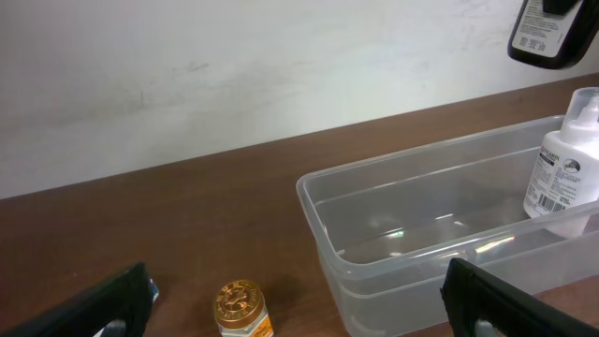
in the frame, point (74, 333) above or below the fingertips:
below
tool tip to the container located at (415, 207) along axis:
8.6 inches
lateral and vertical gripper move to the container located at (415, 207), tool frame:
5.1 inches right, 4.6 inches down
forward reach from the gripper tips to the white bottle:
6.6 inches
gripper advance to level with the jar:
3.3 inches
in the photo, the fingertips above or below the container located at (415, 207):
below
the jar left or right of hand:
left
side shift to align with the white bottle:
9.3 inches right
